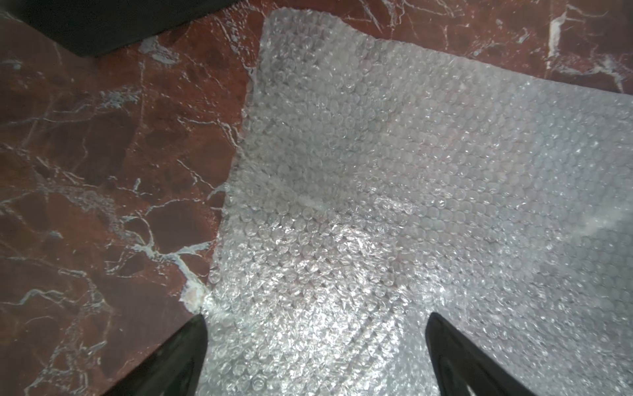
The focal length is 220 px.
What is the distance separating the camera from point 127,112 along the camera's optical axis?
17.0cm

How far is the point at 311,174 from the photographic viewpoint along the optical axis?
7.11 inches

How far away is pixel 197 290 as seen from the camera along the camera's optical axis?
6.69 inches

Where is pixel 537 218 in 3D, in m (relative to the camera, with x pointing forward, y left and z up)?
(0.196, -0.197, -0.018)

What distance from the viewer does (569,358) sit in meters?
0.194

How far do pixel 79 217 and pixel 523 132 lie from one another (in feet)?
1.215

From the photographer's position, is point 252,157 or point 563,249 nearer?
point 252,157

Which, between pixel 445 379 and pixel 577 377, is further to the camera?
pixel 577 377

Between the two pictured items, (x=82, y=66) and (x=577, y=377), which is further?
(x=577, y=377)

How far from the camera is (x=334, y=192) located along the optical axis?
18.1 centimetres

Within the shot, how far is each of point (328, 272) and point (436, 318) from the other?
0.099m

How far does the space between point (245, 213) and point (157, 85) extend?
116 millimetres

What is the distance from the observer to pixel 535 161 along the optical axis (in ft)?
0.648

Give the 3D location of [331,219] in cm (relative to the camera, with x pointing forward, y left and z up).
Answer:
(18.0, -1.3, -1.7)

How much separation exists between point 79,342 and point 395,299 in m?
0.240

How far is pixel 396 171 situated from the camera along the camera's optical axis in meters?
0.186

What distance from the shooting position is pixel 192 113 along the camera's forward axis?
0.570ft

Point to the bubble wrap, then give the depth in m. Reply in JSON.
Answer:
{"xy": [376, 171], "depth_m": 0.184}
